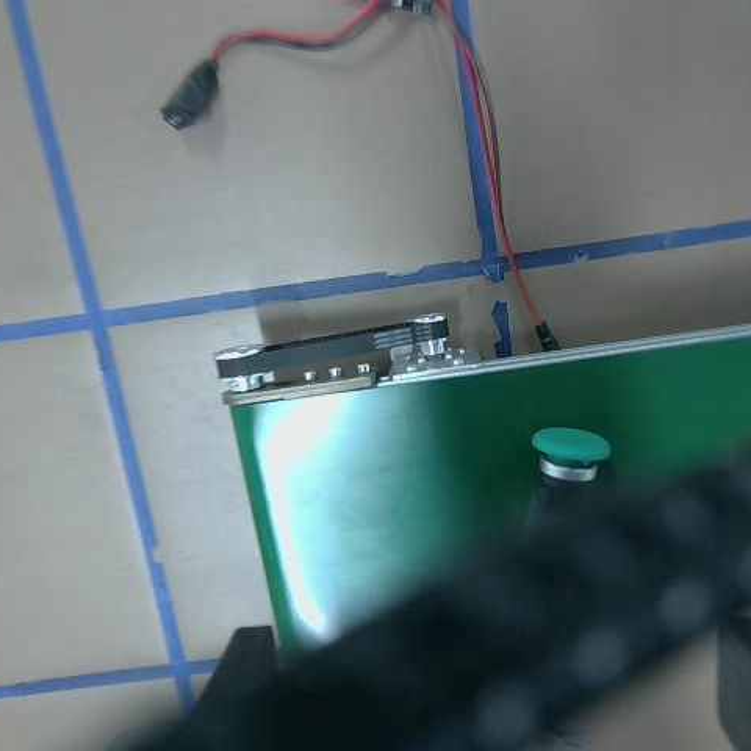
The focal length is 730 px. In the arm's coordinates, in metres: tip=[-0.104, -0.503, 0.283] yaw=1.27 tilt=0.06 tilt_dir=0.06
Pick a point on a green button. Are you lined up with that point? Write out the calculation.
Green button: at (570, 446)
Where the gripper would land: (489, 638)
Gap right in the image ≈ 0.062 m
Gap up in the image ≈ -0.016 m (as if seen from straight overhead; perspective puts the point's pixel above the landing spot)
Image right, in the arm's axes = (cos(yaw), sin(yaw)) = (cos(1.27), sin(1.27)) = (0.296, 0.955)
Image up, in the arm's axes = (-sin(yaw), cos(yaw)) = (-0.955, 0.296)
Move = gap right · image right + gap up · image up = 0.062 · (0.296, 0.955) + (-0.016) · (-0.955, 0.296) = (0.034, 0.054) m
Target = tip + move = (-0.104, -0.503) + (0.034, 0.054) = (-0.070, -0.449) m
Length of the move = √(0.034² + 0.054²) = 0.064 m
Lined up (within 0.02 m)? 0.064 ≥ 0.02, so no
